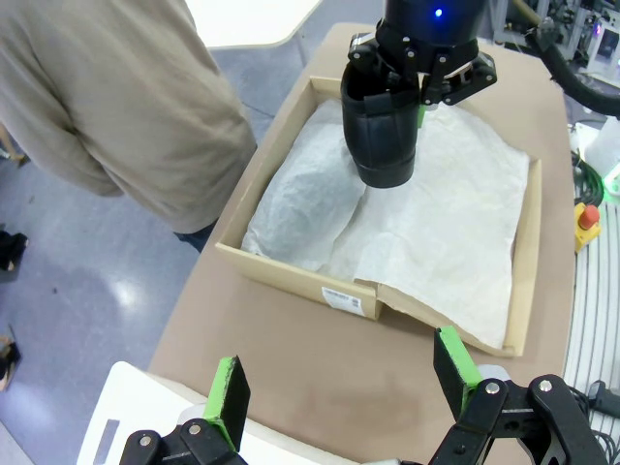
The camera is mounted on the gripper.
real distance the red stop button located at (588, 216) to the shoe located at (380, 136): 54.8 centimetres
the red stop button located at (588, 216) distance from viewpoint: 54.0 centimetres
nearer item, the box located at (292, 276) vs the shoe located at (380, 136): the shoe
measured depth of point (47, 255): 171.1 centimetres
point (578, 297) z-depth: 54.8 centimetres
